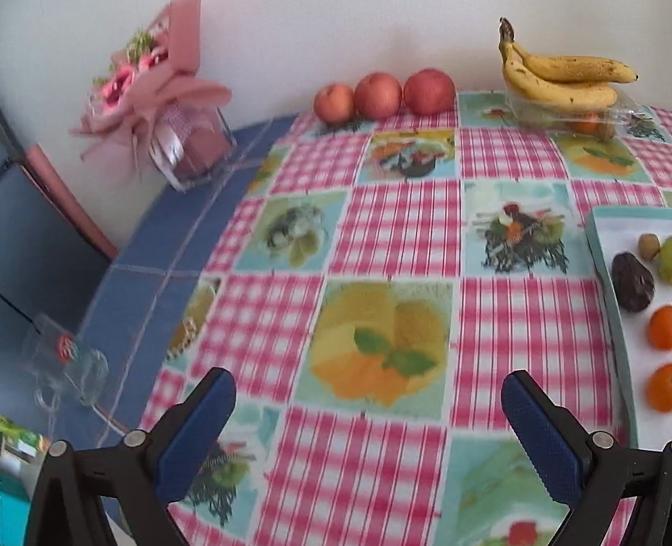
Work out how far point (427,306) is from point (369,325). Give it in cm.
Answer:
4.9
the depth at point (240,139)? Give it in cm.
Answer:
58.8
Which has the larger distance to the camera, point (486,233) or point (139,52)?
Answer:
point (139,52)
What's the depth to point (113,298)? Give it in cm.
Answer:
42.3
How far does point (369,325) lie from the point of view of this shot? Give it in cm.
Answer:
25.5
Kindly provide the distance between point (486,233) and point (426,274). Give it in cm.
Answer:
7.2
